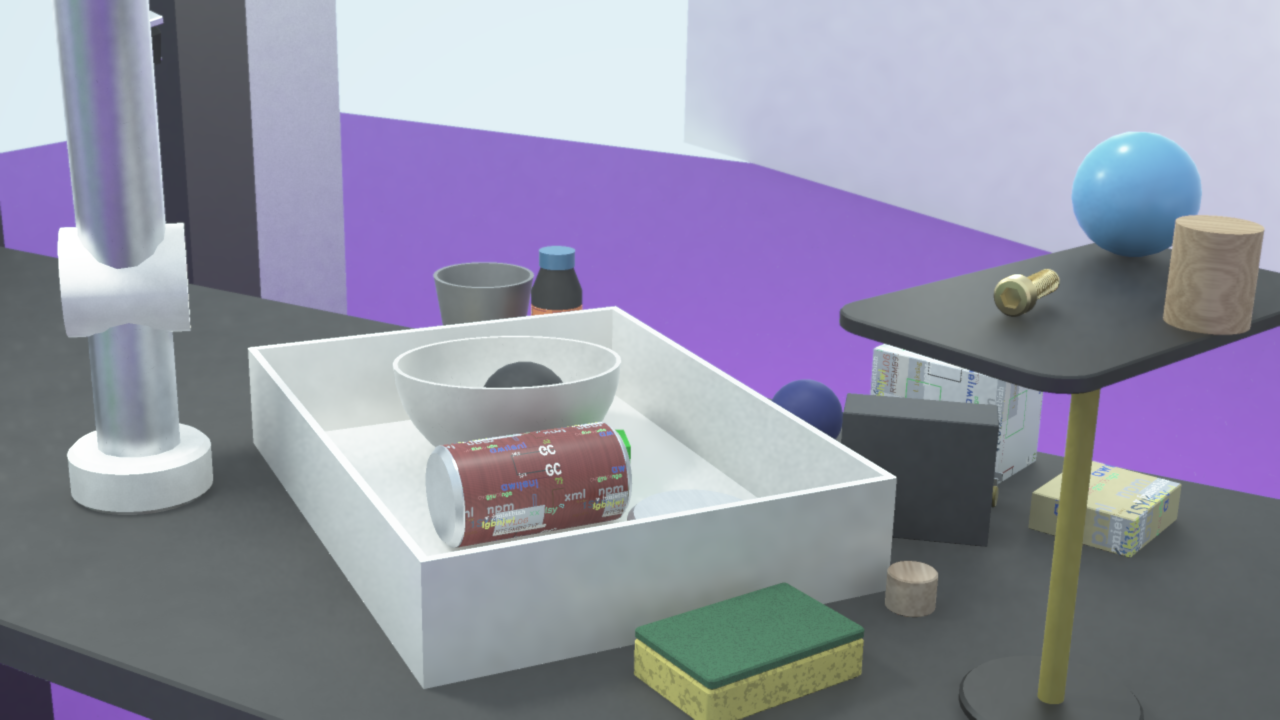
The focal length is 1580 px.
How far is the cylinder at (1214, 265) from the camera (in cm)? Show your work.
Actual span ≈ 5.4 cm
Edge pixels: (1206, 333), (1221, 216)
Apparent span = √((1221 - 1206)² + (333 - 216)²) = 118 px
Depth = focal length · actual span / apparent span = 1580 · 5.4 / 118 = 72.3 cm
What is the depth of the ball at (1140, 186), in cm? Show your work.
Actual span ≈ 6.5 cm
Edge pixels: (1095, 243), (1176, 143)
Apparent span = √((1176 - 1095)² + (243 - 143)²) = 129 px
Depth = focal length · actual span / apparent span = 1580 · 6.5 / 129 = 79.6 cm
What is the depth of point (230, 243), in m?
2.536
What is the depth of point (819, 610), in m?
0.885
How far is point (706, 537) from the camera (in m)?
0.906
